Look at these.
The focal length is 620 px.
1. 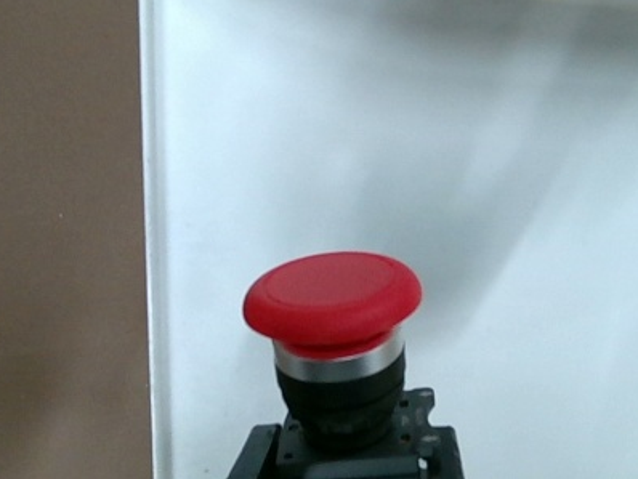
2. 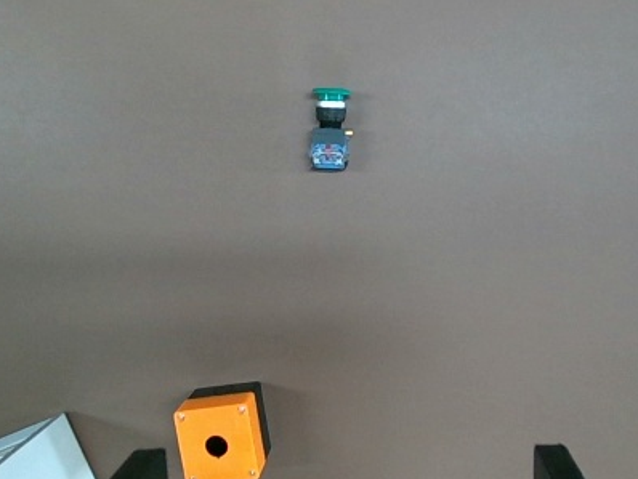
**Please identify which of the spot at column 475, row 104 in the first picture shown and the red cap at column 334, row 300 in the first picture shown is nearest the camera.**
red cap at column 334, row 300 in the first picture shown

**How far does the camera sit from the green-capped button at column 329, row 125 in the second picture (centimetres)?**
60.9

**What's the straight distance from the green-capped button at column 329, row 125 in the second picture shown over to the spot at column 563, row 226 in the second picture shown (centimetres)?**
25.6

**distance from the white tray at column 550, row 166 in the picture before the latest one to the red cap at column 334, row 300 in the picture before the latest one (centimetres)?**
10.7

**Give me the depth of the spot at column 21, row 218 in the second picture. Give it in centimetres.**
67.6

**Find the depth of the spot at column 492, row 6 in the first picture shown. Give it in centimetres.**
18.5

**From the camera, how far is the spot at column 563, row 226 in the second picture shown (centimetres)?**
60.5

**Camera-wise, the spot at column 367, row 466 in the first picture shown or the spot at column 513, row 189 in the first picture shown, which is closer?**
spot at column 367, row 466 in the first picture shown

